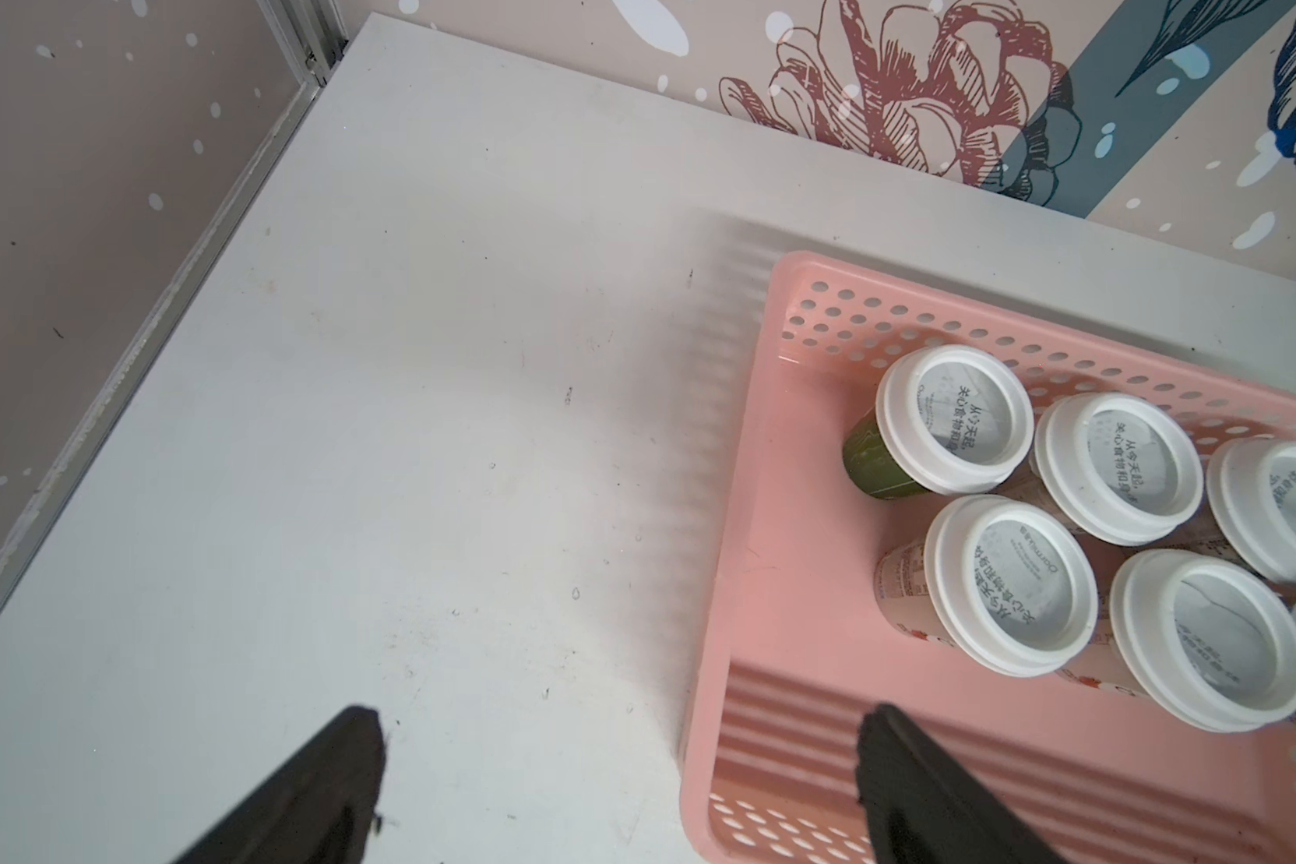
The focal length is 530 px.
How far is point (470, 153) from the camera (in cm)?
38.2
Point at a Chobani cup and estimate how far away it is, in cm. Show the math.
Position in the image: (945, 433)
Edges: (932, 348), (941, 493)
Size in pixels = √((941 − 932)² + (493 − 348)²) = 145 px
Real size ≈ 6.7 cm
Depth = focal length × real size / size in pixels = 530 × 6.7 / 145 = 24.5 cm
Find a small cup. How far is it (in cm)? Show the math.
Position in the image: (1204, 628)
Edges: (1191, 723), (1218, 560)
Size in pixels = √((1218 − 1191)² + (723 − 560)²) = 165 px
Real size ≈ 6.9 cm
Depth = focal length × real size / size in pixels = 530 × 6.9 / 165 = 22.2 cm
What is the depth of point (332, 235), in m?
0.35
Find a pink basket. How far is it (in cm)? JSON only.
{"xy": [1184, 813], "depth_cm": 27.6}
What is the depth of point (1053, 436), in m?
0.26
